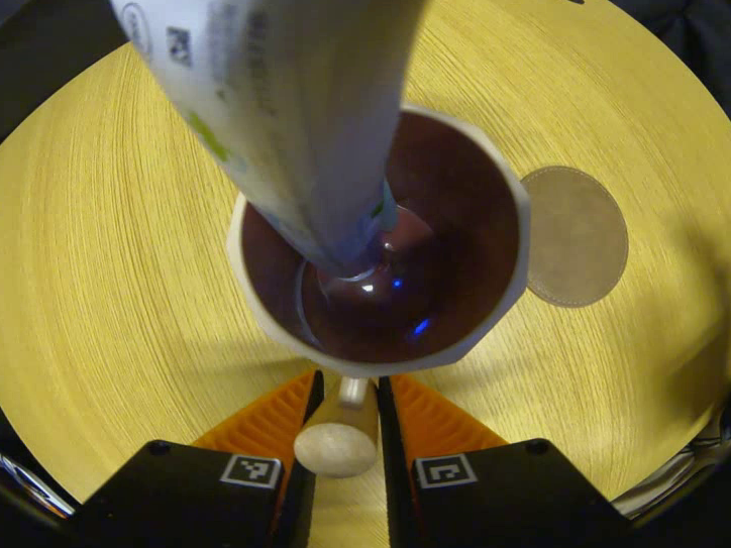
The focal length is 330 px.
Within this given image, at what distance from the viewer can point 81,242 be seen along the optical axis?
7.63 inches

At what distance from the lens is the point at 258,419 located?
95 millimetres

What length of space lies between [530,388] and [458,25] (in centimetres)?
36.3

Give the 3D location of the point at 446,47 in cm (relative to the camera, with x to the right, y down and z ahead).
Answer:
(7.4, -22.2, 21.0)

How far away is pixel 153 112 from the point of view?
0.199 m

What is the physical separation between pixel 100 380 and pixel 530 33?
565 mm

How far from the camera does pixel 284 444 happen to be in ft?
0.266

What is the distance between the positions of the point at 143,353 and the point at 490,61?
39.3cm

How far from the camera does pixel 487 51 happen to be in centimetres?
21.1

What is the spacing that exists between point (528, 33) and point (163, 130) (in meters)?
0.377

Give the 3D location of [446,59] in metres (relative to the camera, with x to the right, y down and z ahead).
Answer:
(0.071, -0.203, 0.209)

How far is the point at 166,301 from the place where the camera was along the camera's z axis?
192 mm

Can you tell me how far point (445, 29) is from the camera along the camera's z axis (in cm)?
21.3

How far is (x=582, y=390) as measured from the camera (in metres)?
0.191

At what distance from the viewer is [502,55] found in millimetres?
211

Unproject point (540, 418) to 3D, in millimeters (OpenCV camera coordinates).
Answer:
(128, 123, 190)
